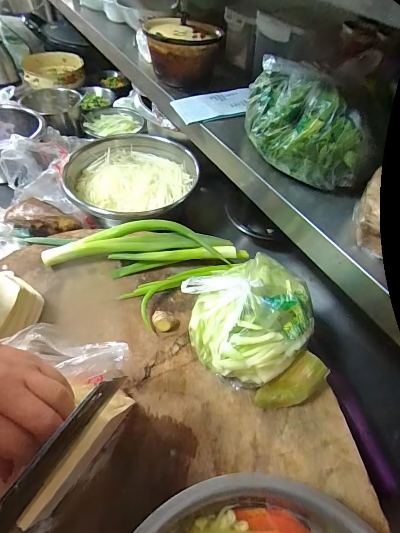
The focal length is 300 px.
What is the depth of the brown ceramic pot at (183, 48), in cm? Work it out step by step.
Edges: (144, 33), (224, 33)
Actual size ≈ 15.8 cm
Size in the image = 224 - 144 = 80 px
Depth = focal length · actual size / size in the image = 300 · 15.8 / 80 = 59.2 cm
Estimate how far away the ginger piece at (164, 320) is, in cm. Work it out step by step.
Edges: (151, 321), (177, 321)
Actual size ≈ 3.3 cm
Size in the image = 177 - 151 = 26 px
Depth = focal length · actual size / size in the image = 300 · 3.3 / 26 = 38.1 cm
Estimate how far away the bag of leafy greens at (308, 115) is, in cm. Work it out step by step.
Edges: (247, 97), (368, 158)
Actual size ≈ 18.2 cm
Size in the image = √((368 - 247)² + (158 - 97)²) = 136 px
Depth = focal length · actual size / size in the image = 300 · 18.2 / 136 = 40.1 cm
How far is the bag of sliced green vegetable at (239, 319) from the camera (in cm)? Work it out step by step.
Edges: (257, 253), (257, 386)
Actual size ≈ 16.1 cm
Size in the image = 386 - 253 = 133 px
Depth = focal length · actual size / size in the image = 300 · 16.1 / 133 = 36.3 cm
